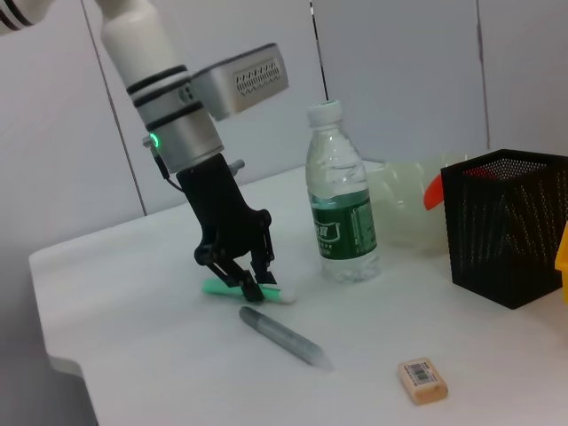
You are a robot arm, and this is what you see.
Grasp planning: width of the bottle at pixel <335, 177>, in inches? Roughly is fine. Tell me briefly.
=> The bottle at pixel <335, 177> measures 2 in across.
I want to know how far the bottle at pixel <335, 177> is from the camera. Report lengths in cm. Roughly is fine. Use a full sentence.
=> The range from the camera to the bottle at pixel <335, 177> is 51 cm.
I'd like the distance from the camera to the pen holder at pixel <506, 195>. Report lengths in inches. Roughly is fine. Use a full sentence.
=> The z-distance from the camera to the pen holder at pixel <506, 195> is 16 in.
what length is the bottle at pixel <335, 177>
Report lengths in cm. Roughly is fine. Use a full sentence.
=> The estimate for the length of the bottle at pixel <335, 177> is 18 cm.
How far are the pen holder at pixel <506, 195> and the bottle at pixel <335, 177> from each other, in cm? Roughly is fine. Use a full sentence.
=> The Euclidean distance from the pen holder at pixel <506, 195> to the bottle at pixel <335, 177> measures 16 cm.
